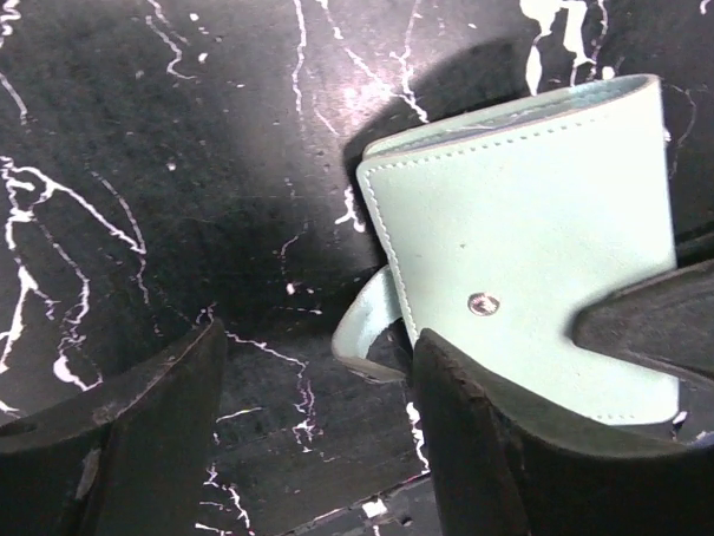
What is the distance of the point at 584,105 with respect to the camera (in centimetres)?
12.7

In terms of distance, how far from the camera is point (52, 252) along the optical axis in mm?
135

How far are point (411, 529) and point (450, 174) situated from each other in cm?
18.5

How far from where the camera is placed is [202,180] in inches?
5.50

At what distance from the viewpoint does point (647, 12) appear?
16.0cm

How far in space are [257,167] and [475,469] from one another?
0.315 feet

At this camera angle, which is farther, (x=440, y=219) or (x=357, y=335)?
(x=357, y=335)

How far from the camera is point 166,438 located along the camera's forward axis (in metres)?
0.094

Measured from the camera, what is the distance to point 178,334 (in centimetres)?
15.8

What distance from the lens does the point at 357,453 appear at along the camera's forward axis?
8.18 inches

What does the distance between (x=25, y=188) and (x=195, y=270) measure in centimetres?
5.0

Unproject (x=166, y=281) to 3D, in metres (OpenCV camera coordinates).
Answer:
(-0.057, 0.004, 0.149)

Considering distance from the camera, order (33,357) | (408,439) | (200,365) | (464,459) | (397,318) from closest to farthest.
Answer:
1. (464,459)
2. (200,365)
3. (33,357)
4. (397,318)
5. (408,439)

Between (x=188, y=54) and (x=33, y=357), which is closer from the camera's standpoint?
(x=188, y=54)

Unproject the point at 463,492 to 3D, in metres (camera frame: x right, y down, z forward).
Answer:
(0.020, 0.043, 0.098)

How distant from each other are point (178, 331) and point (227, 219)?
0.133 feet

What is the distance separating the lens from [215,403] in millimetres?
139

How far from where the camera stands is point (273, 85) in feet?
0.442

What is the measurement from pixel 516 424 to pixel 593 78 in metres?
0.128

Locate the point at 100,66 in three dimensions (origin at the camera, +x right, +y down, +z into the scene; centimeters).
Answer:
(-6.2, -4.9, 12.0)

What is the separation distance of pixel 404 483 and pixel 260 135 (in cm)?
16.5

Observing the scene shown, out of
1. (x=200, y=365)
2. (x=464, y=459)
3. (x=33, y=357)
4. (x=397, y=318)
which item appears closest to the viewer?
(x=464, y=459)
